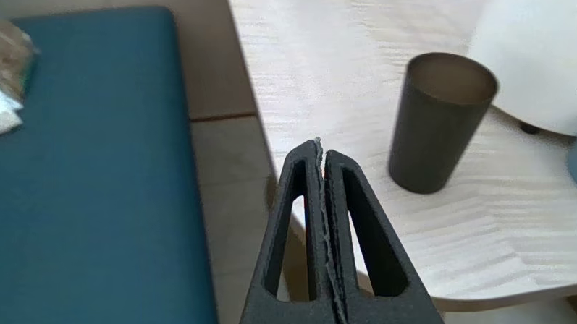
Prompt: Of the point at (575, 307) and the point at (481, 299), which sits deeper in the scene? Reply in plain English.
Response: The point at (575, 307), I'd say.

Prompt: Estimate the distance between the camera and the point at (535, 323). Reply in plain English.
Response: It's about 1.251 m away.

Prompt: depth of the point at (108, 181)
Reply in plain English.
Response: It's roughly 0.858 m from the lens.

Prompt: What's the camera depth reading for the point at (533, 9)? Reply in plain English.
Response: It's 0.482 m away.

